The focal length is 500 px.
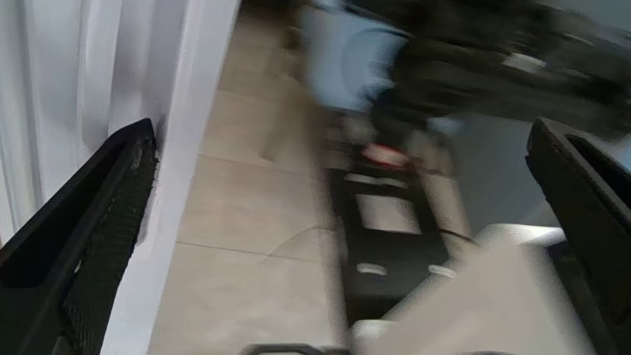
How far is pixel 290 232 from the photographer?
1.558 metres

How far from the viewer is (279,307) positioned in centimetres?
139.6

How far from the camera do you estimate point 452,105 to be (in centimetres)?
56.2

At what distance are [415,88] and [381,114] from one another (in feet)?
0.183

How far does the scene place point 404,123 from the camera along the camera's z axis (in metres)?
0.589

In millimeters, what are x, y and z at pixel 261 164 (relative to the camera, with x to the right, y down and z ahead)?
(-180, -46, 1667)

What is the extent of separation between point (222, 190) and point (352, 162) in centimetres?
99.0

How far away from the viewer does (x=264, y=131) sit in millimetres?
1757

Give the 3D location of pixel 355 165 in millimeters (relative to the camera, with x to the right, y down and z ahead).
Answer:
(47, -16, 606)

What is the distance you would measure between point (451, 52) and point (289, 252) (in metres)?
1.089

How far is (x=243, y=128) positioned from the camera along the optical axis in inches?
67.91

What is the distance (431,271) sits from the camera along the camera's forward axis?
1.869ft

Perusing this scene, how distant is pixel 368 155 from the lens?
614 mm

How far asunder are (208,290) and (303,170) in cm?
55.9

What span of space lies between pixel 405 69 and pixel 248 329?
0.972m

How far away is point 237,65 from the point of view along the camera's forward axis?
6.249 ft

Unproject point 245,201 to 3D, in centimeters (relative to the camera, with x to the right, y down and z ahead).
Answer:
(-21.7, 7.1, 155.2)
